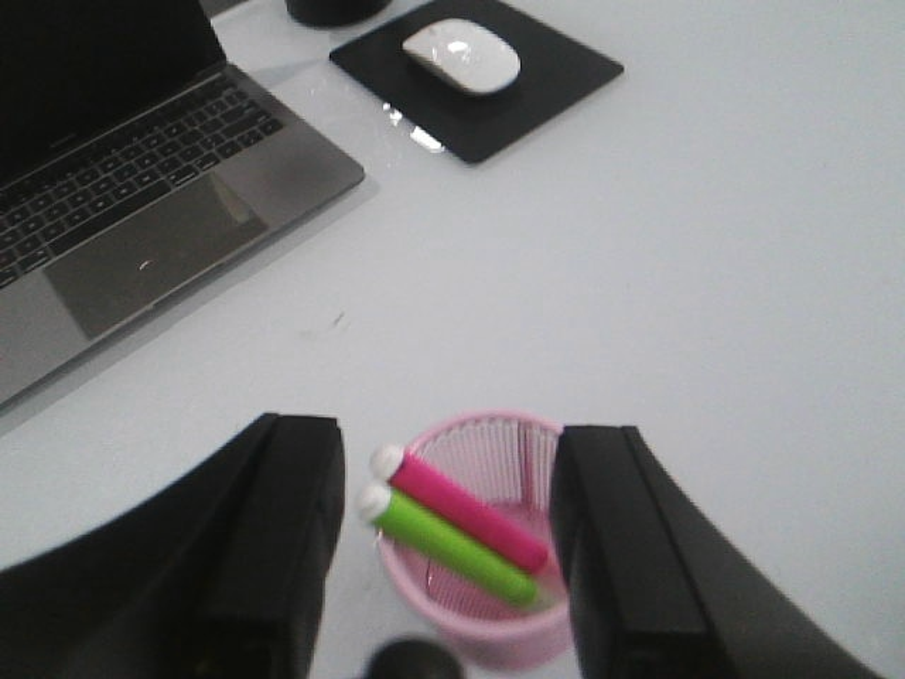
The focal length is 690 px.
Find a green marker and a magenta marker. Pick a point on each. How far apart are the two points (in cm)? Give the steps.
Green marker: at (385, 508), depth ≈ 24.6 cm
Magenta marker: at (403, 470), depth ≈ 25.7 cm
Difference across the image ≈ 1.2 cm
Depth difference = 25.7 - 24.6 = 1.1 cm
Total distance = sqrt(difference across the image^2 + depth difference^2) = sqrt(1.2^2 + 1.1^2) = 1.6 cm
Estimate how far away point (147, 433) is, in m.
0.411
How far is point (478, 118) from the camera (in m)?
0.542
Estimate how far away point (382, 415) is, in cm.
40.0
